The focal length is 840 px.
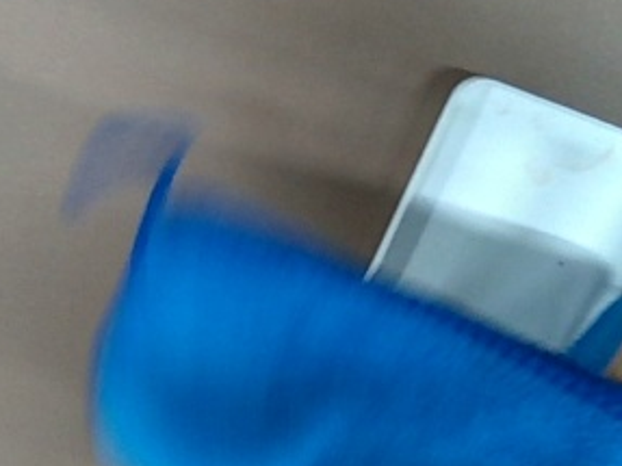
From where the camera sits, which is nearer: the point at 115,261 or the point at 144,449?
the point at 144,449

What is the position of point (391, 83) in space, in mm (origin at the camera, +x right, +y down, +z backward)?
(29, -55, -319)

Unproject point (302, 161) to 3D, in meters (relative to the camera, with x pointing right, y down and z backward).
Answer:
(-0.004, -0.027, -0.327)

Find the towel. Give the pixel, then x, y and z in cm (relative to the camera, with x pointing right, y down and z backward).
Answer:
(425, 462), at (2.9, 5.9, -21.8)

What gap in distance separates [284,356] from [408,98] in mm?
141

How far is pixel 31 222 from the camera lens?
327 millimetres

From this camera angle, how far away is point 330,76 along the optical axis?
317mm

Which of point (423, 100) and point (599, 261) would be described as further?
point (599, 261)

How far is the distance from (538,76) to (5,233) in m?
0.214

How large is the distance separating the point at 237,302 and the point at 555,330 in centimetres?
18.5

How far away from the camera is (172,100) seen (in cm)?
31.5

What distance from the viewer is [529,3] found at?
313mm

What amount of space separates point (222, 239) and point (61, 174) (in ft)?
0.435

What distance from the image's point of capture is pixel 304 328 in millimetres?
214

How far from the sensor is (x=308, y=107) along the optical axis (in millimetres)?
320

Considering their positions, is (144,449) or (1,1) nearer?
(144,449)

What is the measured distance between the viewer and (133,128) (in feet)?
1.041

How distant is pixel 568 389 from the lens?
20.9 centimetres
